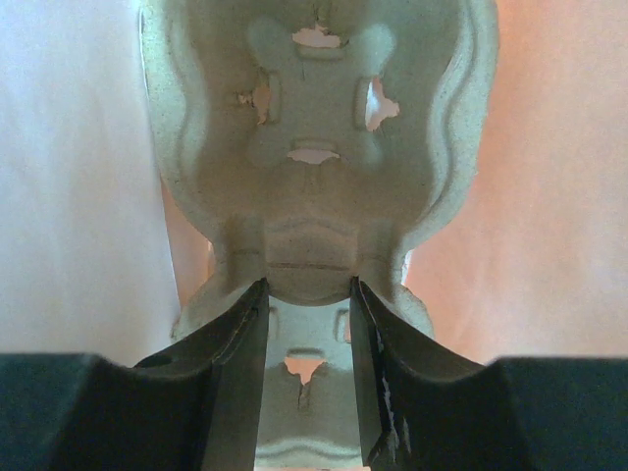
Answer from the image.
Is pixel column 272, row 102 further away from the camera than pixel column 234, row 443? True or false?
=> true
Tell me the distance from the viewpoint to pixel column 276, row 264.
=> about 14.2cm
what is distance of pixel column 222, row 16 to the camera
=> about 11.5cm
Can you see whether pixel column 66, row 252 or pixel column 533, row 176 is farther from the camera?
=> pixel column 66, row 252
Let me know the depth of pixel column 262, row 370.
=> about 12.1cm
